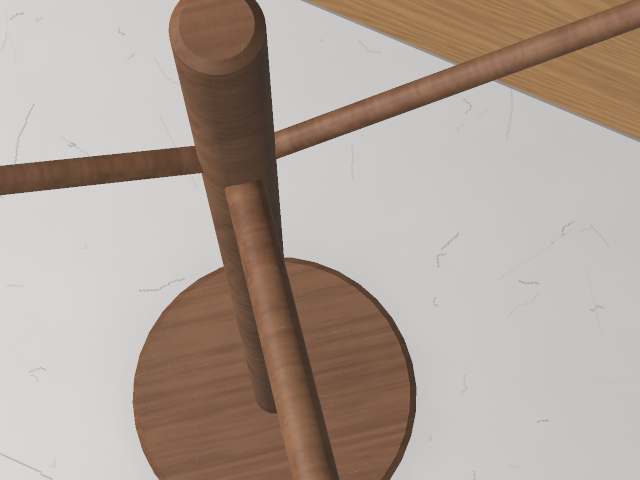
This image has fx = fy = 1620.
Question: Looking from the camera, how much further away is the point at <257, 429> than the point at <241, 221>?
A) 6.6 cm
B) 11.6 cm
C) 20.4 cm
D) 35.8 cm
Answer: D

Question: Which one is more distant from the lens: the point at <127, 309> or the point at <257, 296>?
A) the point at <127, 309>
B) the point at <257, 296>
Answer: A

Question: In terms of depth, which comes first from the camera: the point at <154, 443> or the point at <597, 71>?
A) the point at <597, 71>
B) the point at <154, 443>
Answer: B

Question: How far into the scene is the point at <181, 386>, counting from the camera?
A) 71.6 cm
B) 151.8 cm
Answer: A

